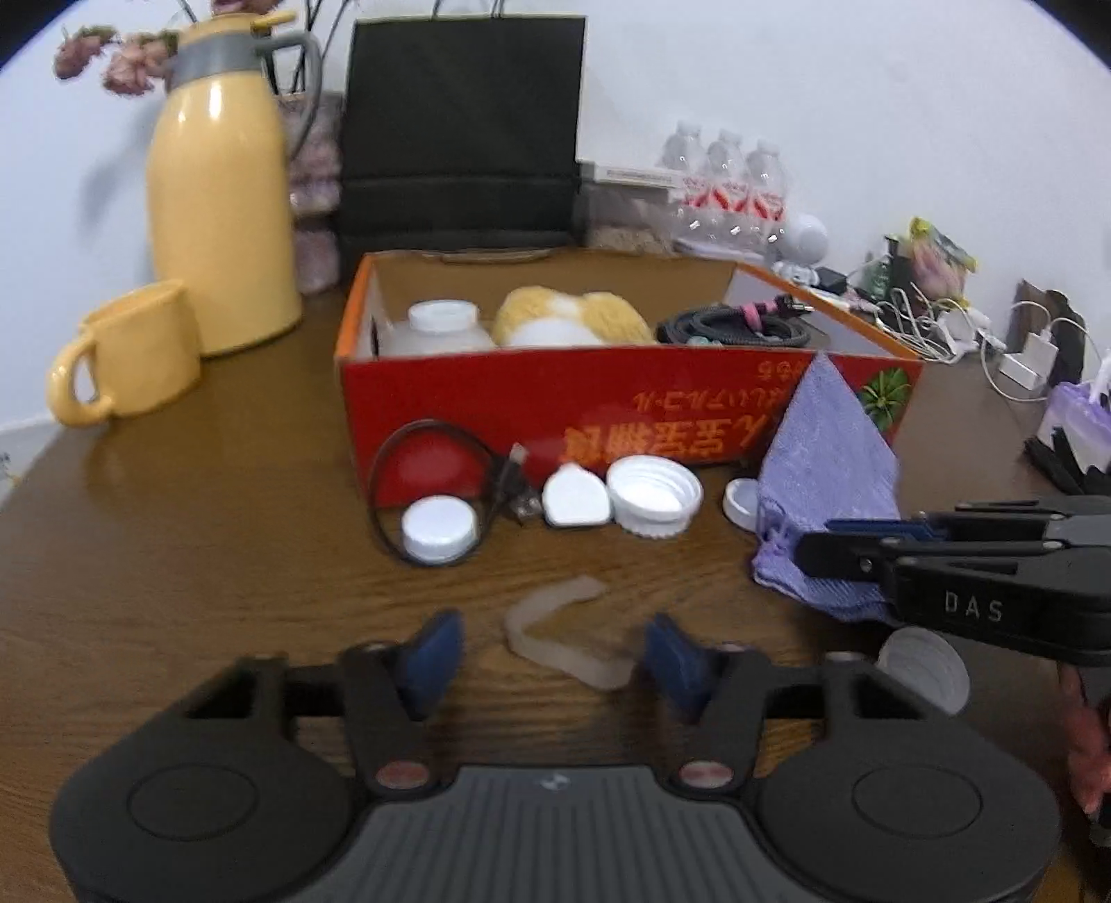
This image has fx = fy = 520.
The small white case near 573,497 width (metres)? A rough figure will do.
0.03 m
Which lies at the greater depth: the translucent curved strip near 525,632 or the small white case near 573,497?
the small white case
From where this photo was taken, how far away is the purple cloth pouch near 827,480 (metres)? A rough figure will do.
0.21 m
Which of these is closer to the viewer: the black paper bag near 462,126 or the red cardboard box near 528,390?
the red cardboard box
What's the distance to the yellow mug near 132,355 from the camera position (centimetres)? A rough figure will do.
26 cm
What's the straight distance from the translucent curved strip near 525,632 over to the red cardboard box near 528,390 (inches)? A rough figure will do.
4 in
